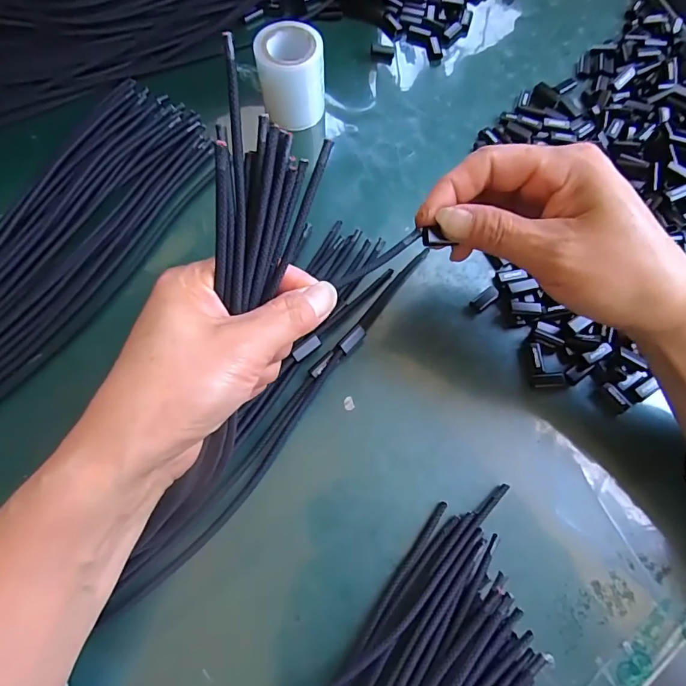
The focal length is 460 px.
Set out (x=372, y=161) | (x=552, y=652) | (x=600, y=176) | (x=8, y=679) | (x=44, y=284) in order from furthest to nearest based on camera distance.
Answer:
(x=372, y=161) → (x=44, y=284) → (x=552, y=652) → (x=600, y=176) → (x=8, y=679)

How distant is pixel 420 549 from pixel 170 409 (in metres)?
0.155

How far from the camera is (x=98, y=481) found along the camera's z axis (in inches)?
6.40

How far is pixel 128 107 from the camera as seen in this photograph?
34.3cm

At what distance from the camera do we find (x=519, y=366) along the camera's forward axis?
0.927 ft

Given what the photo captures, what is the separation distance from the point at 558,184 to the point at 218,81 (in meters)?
0.292

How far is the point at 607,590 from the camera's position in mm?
243

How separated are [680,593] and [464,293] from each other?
0.202m

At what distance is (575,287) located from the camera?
203 millimetres

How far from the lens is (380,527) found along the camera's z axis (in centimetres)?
25.4

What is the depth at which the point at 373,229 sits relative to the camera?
313mm

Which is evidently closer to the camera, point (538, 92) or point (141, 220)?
point (141, 220)

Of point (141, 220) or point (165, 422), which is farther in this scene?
point (141, 220)

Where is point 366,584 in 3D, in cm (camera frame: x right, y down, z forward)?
(1.2, 12.7, 24.0)

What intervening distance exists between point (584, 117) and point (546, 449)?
0.848ft

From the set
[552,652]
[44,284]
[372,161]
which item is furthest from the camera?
[372,161]

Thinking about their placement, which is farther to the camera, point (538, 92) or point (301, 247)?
point (538, 92)

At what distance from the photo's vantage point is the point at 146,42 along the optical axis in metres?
0.354

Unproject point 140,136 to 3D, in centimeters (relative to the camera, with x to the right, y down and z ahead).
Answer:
(-14.6, -14.8, 33.0)

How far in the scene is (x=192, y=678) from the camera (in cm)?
23.2

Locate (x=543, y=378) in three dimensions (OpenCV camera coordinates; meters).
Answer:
(0.121, 0.021, 0.278)

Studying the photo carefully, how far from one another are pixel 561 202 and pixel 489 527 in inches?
6.56

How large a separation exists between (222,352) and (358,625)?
0.159 meters
